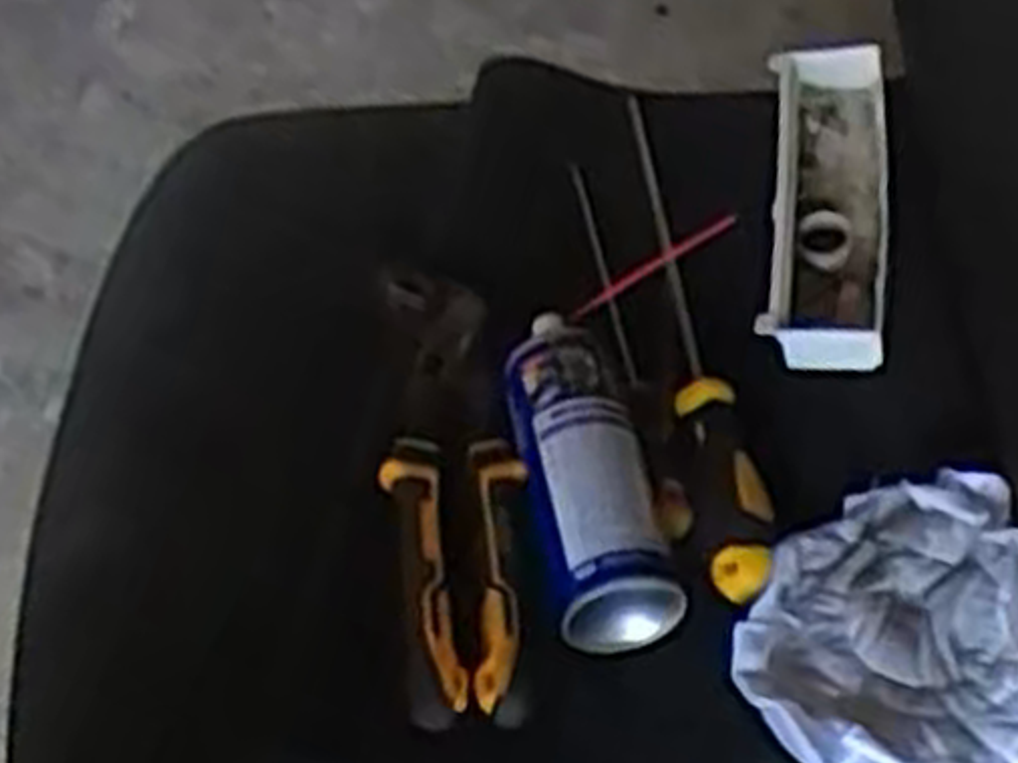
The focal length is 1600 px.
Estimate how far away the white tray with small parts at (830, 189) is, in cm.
81.7
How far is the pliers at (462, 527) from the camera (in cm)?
71.0
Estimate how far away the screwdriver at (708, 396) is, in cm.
77.6
